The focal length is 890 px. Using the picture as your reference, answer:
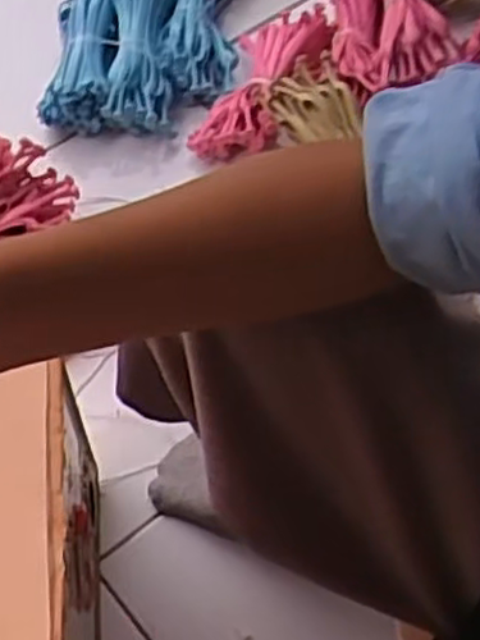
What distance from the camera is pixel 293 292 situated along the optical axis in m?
0.366

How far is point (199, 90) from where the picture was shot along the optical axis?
0.941m

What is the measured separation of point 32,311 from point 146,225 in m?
0.053

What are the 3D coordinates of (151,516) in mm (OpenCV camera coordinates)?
(-74, 164, 732)

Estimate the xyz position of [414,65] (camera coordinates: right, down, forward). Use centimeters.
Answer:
(16.8, -24.7, 89.4)

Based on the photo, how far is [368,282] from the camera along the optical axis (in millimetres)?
388

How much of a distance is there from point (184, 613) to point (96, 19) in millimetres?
624

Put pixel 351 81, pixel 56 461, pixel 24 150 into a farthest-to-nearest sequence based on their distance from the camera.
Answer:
pixel 351 81
pixel 24 150
pixel 56 461

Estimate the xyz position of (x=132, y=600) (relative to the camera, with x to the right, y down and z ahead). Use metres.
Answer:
(-0.086, 0.225, 0.697)

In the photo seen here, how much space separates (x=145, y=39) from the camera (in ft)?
3.093

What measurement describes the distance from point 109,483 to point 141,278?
0.460m

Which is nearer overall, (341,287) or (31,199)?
(341,287)

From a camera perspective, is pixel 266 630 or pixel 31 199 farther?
pixel 31 199

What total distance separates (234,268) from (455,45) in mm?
679

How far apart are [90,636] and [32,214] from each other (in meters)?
0.392

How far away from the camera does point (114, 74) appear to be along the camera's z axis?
36.03 inches

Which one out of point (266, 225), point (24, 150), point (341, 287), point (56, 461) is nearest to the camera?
point (266, 225)

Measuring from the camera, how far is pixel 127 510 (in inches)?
28.95

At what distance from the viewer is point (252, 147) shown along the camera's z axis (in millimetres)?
895

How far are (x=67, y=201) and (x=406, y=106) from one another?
53.0 centimetres

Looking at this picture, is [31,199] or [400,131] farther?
[31,199]

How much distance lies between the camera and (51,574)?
472mm

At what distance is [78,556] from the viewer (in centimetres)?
59.1
